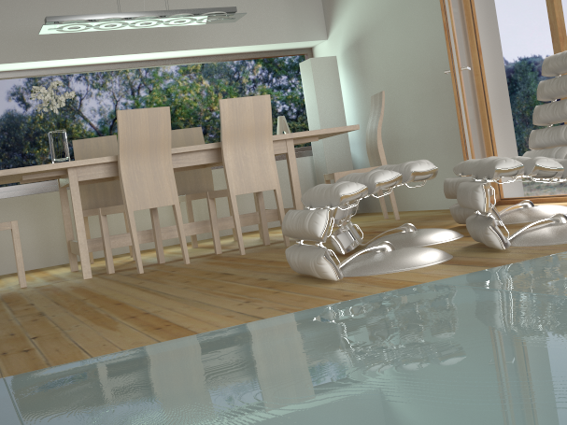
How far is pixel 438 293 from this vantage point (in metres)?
2.68

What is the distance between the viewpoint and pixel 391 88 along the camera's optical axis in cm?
731

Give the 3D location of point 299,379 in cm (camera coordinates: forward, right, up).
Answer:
(184, 4, -37)

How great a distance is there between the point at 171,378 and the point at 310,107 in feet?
20.0

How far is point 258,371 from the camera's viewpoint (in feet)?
6.53

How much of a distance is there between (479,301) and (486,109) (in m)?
4.15

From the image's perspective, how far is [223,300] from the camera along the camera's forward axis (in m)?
3.35

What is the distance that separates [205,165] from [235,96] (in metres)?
1.98

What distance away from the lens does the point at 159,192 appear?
17.4 ft

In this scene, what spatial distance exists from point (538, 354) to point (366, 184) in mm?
1766

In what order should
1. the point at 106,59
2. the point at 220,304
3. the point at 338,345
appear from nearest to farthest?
the point at 338,345
the point at 220,304
the point at 106,59

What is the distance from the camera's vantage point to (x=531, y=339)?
1863 mm

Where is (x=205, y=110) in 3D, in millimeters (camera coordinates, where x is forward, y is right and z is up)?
(8284, -783, 1020)

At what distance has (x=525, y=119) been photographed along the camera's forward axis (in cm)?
1955

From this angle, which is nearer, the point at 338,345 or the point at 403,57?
the point at 338,345

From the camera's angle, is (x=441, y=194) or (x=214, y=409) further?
(x=441, y=194)

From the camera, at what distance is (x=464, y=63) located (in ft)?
19.0

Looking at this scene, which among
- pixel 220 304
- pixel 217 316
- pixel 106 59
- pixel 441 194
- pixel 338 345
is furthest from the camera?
pixel 106 59

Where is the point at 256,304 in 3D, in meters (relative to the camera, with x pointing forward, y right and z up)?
(3.10, -0.10, -0.34)

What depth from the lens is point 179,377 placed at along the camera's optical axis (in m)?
2.06

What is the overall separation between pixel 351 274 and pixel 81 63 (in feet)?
16.4

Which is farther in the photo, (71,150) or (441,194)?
(71,150)

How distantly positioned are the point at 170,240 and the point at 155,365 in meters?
5.48
